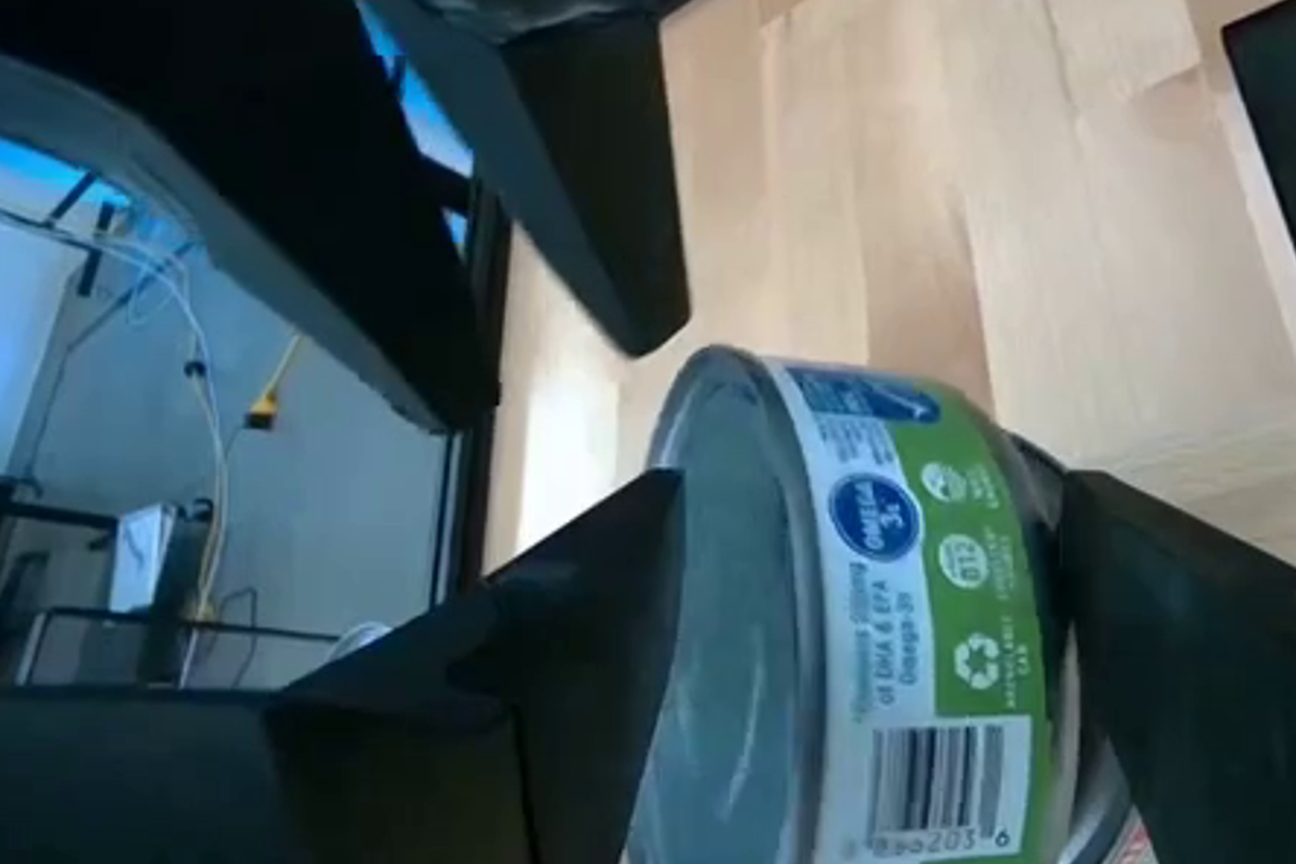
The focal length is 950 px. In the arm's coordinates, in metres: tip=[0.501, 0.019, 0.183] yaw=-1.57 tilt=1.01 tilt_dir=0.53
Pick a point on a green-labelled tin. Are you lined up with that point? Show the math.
Green-labelled tin: at (912, 626)
Spot straight below the gripper: (875, 521)
Offset right in the picture ≈ 0.008 m
Offset up in the picture ≈ -0.014 m
Picture right, in the arm's axes = (cos(yaw), sin(yaw)) = (cos(-1.57), sin(-1.57)) = (0.001, -1.000)
Picture up, in the arm's axes = (-sin(yaw), cos(yaw)) = (1.000, 0.001)
Move = offset right * picture right + offset up * picture up = 0.008 * (0.001, -1.000) + (-0.014) * (1.000, 0.001) = (-0.014, -0.008) m
Target = tip + move = (0.501, 0.019) + (-0.014, -0.008) = (0.487, 0.011) m
Distance to move = sqrt((-0.014)^2 + (-0.008)^2) = 0.016 m
Lined up (within 0.02 m)? 0.016 < 0.02, so yes
